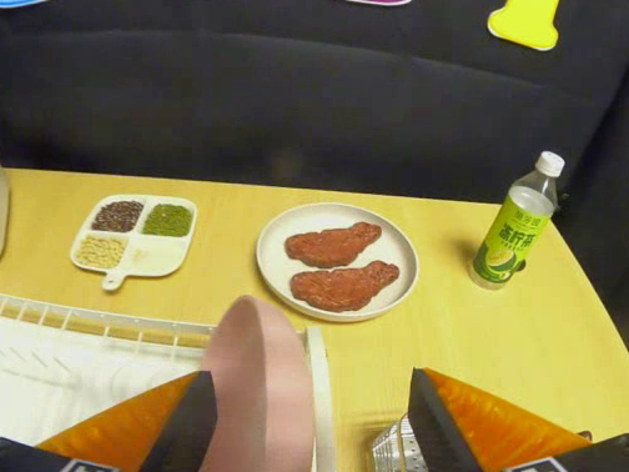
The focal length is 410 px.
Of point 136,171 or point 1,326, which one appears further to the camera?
point 136,171

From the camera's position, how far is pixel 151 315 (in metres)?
0.403

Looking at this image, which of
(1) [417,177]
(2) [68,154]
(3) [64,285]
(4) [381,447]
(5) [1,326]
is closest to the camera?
(4) [381,447]

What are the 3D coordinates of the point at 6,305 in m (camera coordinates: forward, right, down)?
(0.363, -0.351, 0.097)

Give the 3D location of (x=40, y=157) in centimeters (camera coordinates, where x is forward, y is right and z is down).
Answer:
(57.6, -47.2, -14.5)

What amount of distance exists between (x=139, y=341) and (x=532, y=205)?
1.441 feet

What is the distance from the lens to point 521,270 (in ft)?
1.715

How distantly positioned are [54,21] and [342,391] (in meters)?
0.655

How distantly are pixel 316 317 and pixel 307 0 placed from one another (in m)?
0.465

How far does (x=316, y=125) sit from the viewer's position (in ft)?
2.006

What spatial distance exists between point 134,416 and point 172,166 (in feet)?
1.919

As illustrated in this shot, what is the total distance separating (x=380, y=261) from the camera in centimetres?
47.9

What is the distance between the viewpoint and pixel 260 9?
46.7 cm

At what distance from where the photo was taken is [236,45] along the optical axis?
0.501 meters

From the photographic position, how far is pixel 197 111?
56.6cm

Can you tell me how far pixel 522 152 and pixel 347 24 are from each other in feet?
1.458

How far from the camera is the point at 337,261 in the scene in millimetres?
475

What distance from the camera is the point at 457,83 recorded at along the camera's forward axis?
1.915 feet

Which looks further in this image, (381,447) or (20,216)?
(20,216)

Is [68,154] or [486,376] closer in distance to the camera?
[486,376]

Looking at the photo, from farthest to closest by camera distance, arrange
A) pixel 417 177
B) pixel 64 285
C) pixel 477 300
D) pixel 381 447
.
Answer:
pixel 417 177 → pixel 477 300 → pixel 64 285 → pixel 381 447

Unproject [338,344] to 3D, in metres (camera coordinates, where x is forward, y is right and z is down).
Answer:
(0.412, 0.025, 0.129)

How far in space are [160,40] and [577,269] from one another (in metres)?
0.725
